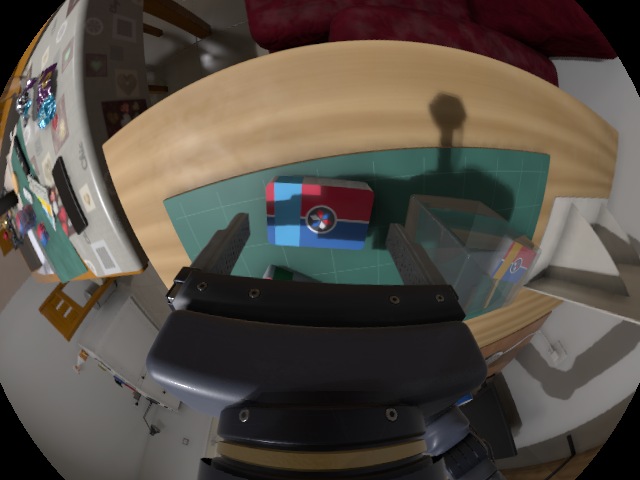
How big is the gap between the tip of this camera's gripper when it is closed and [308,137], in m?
0.08

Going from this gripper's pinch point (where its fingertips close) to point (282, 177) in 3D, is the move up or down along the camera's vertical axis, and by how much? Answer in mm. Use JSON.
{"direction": "up", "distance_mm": 45}

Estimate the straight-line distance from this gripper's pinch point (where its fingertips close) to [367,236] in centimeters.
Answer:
7.0

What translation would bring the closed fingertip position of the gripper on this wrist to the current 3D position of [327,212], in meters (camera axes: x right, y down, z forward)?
(0.006, -0.014, 0.011)

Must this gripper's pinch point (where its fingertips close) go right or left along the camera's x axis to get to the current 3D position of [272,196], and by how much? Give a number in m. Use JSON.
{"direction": "left", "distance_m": 0.038}

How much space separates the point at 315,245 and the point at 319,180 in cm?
5.8

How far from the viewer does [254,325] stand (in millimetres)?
58

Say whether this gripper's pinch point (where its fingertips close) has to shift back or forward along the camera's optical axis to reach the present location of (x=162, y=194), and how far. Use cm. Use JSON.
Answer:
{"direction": "forward", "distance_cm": 2.9}

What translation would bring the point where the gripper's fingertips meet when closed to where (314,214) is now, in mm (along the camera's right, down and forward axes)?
(-4, -12, 11)

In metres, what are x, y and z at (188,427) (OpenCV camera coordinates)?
(-1.519, 2.166, 1.397)

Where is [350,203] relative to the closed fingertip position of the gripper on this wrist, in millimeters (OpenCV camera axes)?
(25, -21, 6)

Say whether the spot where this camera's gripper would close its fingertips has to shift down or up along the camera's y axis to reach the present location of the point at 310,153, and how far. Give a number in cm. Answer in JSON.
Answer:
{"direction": "up", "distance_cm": 6.8}

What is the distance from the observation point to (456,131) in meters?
0.16

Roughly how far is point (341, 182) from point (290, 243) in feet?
0.23

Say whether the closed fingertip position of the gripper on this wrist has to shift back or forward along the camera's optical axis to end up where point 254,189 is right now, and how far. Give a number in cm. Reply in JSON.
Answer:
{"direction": "forward", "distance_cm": 2.2}

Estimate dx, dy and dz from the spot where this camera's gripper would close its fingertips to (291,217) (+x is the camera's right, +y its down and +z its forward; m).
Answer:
(-0.024, -0.010, 0.013)

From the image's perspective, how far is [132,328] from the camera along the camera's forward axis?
1.38 meters

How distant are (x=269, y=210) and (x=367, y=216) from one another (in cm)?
8.3

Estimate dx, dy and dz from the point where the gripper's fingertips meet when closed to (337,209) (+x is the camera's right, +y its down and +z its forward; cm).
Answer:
(1.5, -1.6, 0.9)

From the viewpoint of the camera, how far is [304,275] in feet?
0.79
